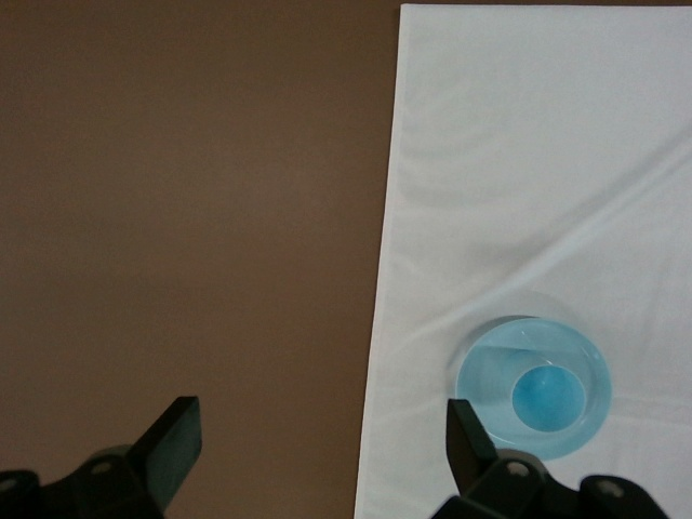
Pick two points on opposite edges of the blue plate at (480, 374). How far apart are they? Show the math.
True span ≈ 18.7 cm
Edge pixels: (462, 364), (609, 408)
Span in pixels = √((609 - 462)² + (408 - 364)²) = 153 px
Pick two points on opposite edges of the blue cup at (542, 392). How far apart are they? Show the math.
True span ≈ 18.5 cm
Edge pixels: (491, 329), (583, 442)
Span in pixels = √((583 - 491)² + (442 - 329)²) = 146 px
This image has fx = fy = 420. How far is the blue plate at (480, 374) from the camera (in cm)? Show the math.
Distance = focal length × true span / span in pixels = 420 × 18.7 / 153 = 51.3 cm
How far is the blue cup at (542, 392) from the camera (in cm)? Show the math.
Distance = focal length × true span / span in pixels = 420 × 18.5 / 146 = 53.2 cm
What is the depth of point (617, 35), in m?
0.470
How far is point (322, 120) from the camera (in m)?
0.521
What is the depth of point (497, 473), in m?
0.103
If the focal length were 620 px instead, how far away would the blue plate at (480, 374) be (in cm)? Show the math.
Distance = focal length × true span / span in pixels = 620 × 18.7 / 153 = 75.8 cm
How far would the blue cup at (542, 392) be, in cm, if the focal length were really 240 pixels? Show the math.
Distance = focal length × true span / span in pixels = 240 × 18.5 / 146 = 30.4 cm
